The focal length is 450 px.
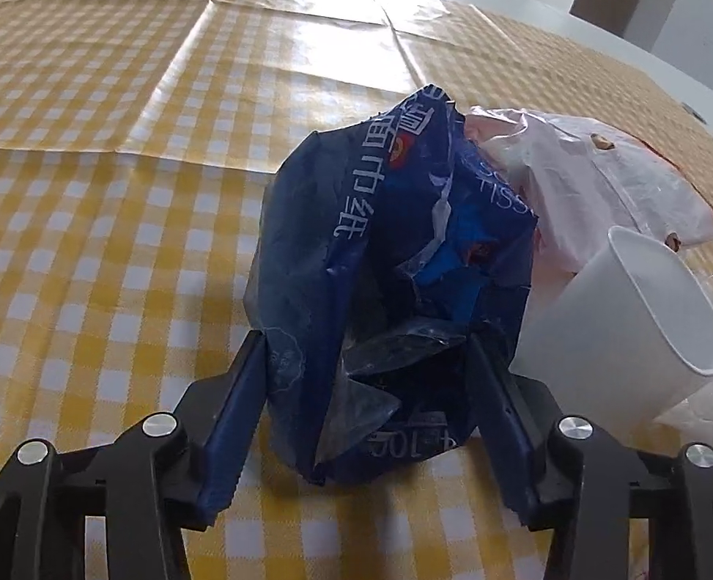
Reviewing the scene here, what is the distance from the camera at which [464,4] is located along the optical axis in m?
0.601

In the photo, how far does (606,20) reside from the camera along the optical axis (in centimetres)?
189.1

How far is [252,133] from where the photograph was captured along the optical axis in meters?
0.232

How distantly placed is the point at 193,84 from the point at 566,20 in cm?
96.9

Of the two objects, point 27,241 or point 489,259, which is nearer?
point 489,259

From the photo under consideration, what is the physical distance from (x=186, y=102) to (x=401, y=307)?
7.90 inches

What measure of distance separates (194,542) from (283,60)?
1.017 feet

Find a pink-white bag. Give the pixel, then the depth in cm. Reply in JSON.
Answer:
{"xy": [603, 180], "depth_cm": 18.6}

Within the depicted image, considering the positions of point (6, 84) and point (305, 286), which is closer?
point (305, 286)

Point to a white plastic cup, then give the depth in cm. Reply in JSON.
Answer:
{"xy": [632, 327], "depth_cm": 11.7}

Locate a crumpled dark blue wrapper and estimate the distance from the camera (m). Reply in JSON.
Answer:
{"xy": [398, 290], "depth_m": 0.117}

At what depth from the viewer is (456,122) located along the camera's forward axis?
0.116 meters

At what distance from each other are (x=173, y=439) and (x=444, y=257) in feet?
0.261

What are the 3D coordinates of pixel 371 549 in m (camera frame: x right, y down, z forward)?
(0.004, 0.078, 0.118)

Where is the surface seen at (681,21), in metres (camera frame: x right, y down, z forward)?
(1.747, -1.363, 1.608)

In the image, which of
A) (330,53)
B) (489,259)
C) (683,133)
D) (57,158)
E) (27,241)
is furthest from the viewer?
(683,133)

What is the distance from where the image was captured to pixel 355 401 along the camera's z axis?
0.114 metres

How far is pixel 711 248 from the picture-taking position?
0.295 m

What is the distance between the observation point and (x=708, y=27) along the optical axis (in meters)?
1.595

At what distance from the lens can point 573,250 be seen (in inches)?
6.40
